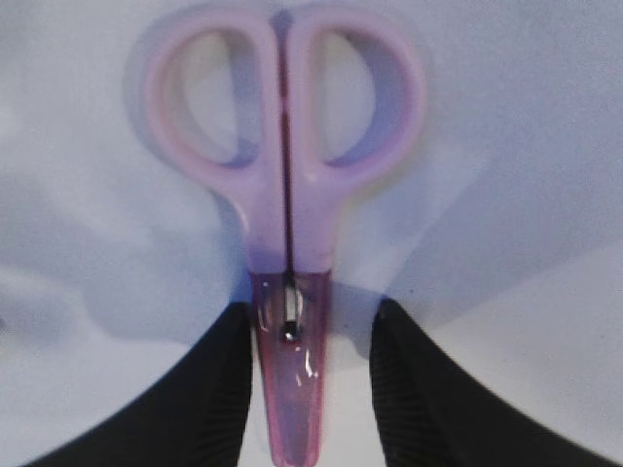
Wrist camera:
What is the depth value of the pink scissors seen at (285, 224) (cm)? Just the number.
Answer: 10
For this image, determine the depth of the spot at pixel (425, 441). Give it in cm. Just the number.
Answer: 7
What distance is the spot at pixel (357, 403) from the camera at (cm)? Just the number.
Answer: 13
